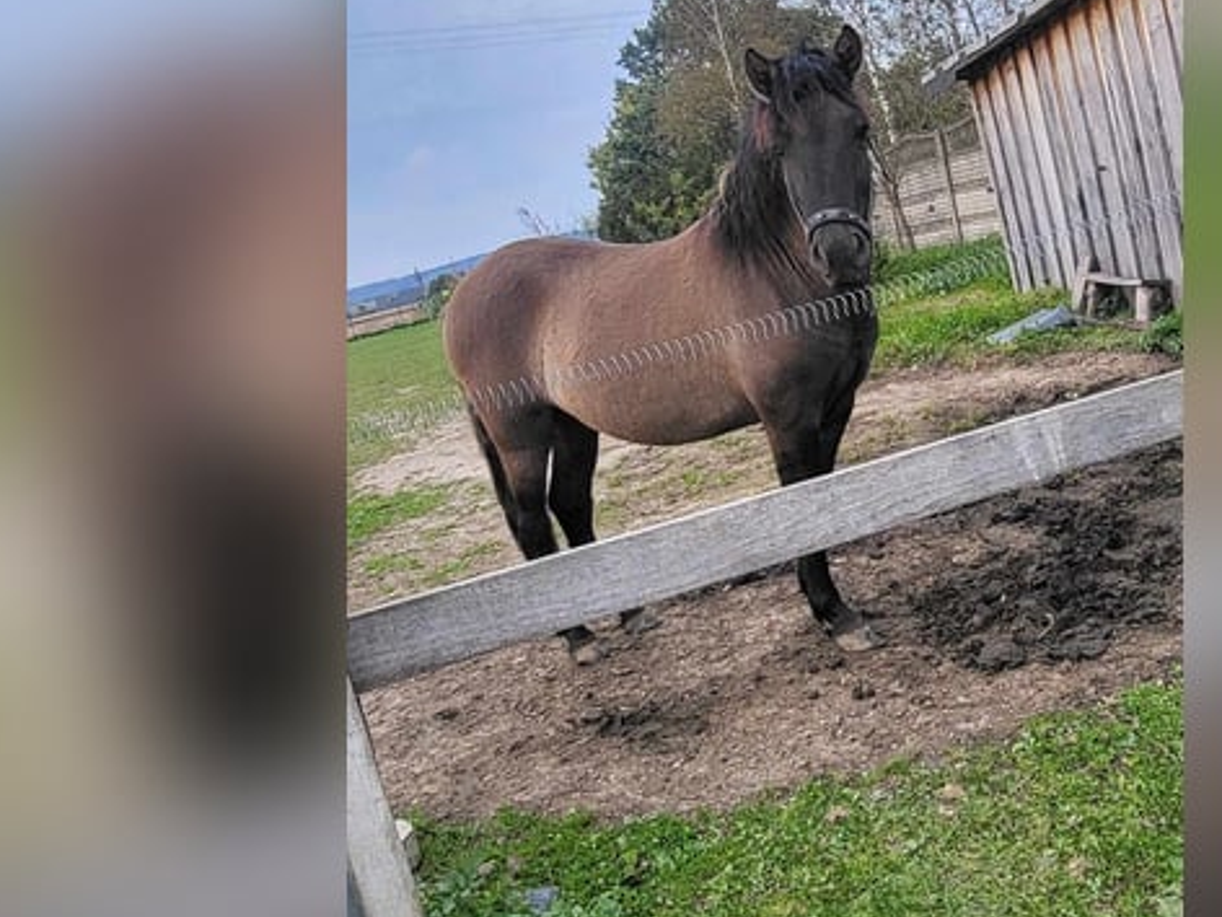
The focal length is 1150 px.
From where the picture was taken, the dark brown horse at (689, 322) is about 258.0 cm away.
